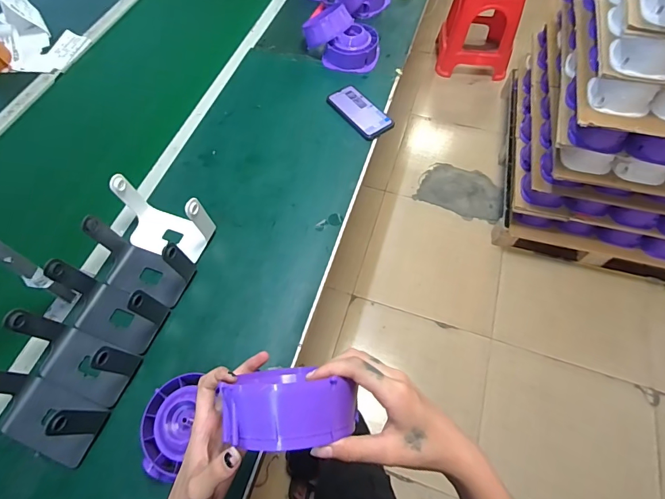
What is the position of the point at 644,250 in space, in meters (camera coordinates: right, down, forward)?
(1.126, -0.001, 1.509)

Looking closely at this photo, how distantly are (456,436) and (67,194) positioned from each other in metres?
0.868

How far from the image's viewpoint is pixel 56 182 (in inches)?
32.49

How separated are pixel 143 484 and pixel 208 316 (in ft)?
0.830

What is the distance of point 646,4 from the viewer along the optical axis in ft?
2.876

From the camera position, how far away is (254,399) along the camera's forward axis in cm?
33.7

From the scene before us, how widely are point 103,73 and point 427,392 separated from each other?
1.400 meters

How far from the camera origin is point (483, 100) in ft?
6.910

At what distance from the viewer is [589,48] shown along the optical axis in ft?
3.726

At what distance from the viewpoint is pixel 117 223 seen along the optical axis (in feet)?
2.540

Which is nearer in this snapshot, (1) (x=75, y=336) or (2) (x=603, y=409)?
(1) (x=75, y=336)

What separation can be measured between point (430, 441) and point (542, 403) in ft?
4.107

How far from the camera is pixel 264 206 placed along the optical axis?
31.38 inches

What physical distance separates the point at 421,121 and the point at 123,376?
1.824 meters

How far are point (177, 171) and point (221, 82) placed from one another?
301 mm

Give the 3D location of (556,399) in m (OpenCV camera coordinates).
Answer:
(0.724, 0.484, 1.364)

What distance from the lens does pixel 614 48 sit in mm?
964

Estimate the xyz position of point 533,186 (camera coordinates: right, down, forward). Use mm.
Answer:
(671, -215, 1367)

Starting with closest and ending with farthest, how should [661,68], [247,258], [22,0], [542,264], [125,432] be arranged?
[125,432] → [247,258] → [661,68] → [22,0] → [542,264]

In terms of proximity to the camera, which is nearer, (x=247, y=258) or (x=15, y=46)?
(x=247, y=258)

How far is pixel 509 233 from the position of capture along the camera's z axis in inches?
61.98

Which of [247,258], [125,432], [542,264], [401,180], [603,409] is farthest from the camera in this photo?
[401,180]

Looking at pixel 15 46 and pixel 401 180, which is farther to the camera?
pixel 401 180
